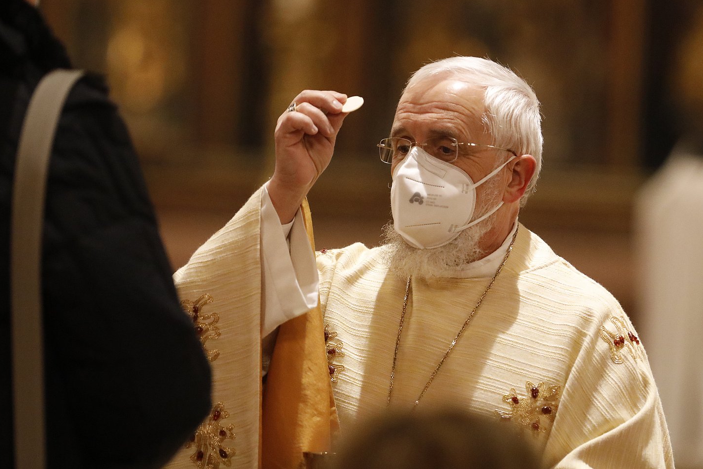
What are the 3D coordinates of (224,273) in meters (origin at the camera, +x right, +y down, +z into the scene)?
(-0.32, 0.10, 5.60)

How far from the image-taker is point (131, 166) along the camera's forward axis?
389 centimetres

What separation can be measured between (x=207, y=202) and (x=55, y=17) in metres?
2.04

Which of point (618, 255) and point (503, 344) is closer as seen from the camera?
point (503, 344)

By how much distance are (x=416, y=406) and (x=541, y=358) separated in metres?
0.34

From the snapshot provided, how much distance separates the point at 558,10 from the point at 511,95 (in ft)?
44.6

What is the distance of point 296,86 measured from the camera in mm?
18285

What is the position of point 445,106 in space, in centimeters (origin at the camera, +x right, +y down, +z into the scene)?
(25, -34, 588)

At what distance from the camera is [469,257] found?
19.7 ft

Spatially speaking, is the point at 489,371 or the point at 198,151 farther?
the point at 198,151

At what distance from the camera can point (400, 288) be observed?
6.14 m

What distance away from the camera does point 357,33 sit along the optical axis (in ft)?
62.9

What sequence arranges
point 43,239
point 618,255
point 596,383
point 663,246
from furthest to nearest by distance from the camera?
point 618,255 → point 663,246 → point 596,383 → point 43,239

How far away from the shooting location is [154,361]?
12.3 feet

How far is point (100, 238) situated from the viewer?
3.70 meters

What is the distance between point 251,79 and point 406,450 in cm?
1604

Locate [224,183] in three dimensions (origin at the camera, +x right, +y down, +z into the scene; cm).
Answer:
(-106, -42, 1844)

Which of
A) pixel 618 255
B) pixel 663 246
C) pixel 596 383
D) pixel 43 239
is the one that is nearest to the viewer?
pixel 43 239

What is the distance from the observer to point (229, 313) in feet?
18.2

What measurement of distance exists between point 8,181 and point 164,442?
53cm

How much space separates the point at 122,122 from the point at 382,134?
50.3 feet

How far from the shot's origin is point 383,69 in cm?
1926

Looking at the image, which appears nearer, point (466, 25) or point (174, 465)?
point (174, 465)
